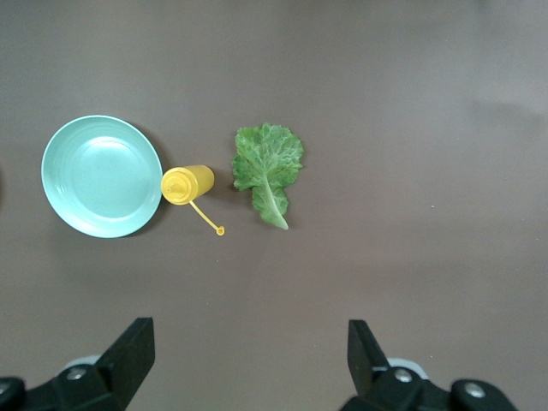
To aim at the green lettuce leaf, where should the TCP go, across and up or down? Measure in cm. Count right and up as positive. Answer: +0.0, +8.4
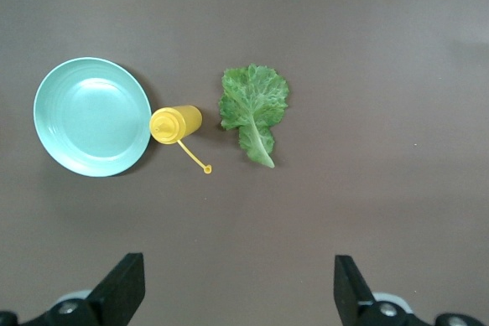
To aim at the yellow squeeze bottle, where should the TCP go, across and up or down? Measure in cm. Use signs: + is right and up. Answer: -10.3, +5.9
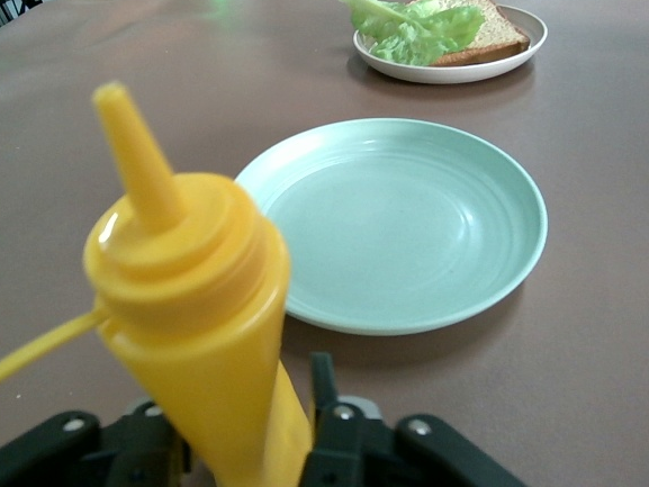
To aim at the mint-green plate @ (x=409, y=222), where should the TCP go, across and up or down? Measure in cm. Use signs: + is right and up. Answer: +9.0, +4.3
